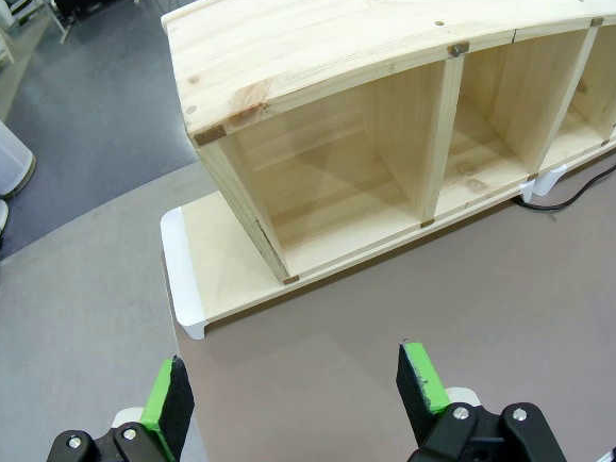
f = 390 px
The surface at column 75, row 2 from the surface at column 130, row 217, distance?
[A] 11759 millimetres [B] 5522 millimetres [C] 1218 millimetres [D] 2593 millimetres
D
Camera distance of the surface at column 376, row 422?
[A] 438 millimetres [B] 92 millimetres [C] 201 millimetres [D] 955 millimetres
A
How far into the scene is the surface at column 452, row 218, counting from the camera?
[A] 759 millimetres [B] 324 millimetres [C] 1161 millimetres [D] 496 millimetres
D
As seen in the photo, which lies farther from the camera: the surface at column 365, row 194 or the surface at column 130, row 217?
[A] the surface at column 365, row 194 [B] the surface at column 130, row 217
B
